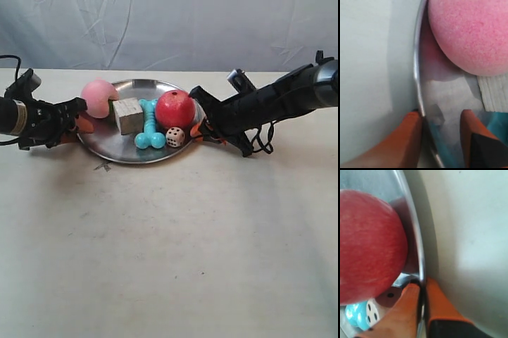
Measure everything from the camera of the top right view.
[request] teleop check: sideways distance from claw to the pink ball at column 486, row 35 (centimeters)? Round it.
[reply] right: 2
